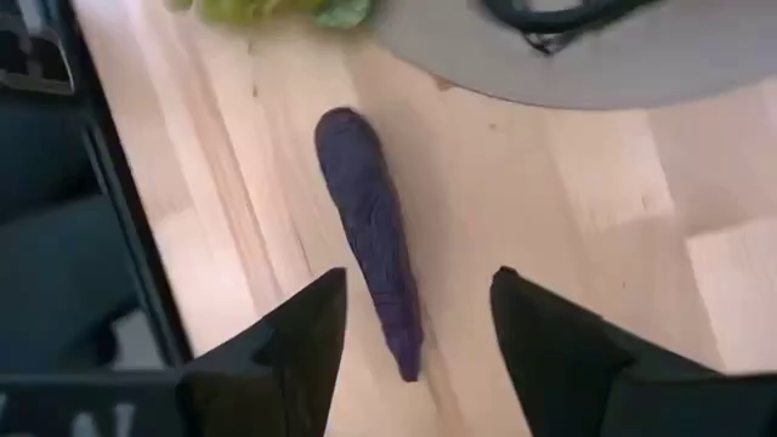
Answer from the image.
true length of the purple eggplant at (359,186) (inches)	6
the purple eggplant at (359,186) real width (inches)	1
camera range to the purple eggplant at (359,186) (inches)	8
